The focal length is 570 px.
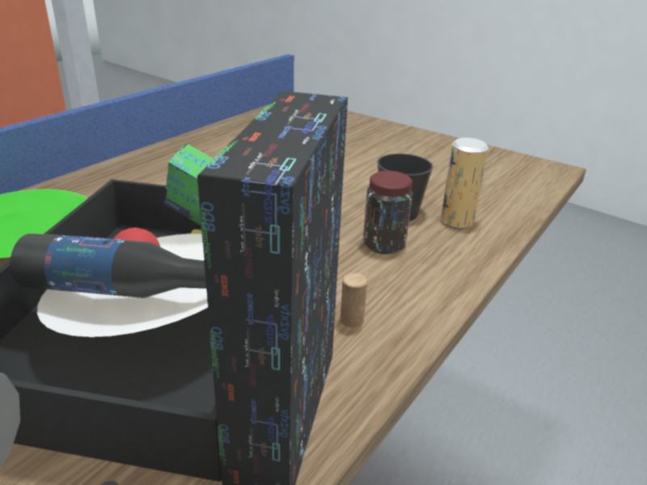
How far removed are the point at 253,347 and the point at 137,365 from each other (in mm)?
265

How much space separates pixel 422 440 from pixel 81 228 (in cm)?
115.9

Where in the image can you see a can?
(463, 182)

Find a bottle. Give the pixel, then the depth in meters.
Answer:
[101, 266], 0.578 meters

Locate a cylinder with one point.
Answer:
(353, 300)

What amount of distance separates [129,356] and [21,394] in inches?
5.64

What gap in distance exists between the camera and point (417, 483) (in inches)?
57.26

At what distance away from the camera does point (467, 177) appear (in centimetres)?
84.9

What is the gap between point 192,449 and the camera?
0.473m

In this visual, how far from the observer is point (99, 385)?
576 mm

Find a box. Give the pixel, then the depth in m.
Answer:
(272, 280), 0.360 m

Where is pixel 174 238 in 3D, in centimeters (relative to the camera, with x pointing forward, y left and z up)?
(75.1, 19.7, 0.6)

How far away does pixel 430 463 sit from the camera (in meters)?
1.509

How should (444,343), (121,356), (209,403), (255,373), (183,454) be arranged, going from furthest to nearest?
(444,343), (121,356), (209,403), (183,454), (255,373)

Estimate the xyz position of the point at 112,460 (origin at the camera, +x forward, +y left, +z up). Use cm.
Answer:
(50.0, 18.6, -19.1)

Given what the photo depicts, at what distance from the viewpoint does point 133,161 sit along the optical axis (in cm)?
108.1

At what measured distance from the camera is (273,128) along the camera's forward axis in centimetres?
40.5

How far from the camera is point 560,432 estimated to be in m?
1.619

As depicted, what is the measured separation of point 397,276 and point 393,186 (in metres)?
0.122

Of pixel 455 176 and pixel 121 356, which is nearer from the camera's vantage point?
pixel 121 356

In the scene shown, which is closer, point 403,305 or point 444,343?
point 444,343
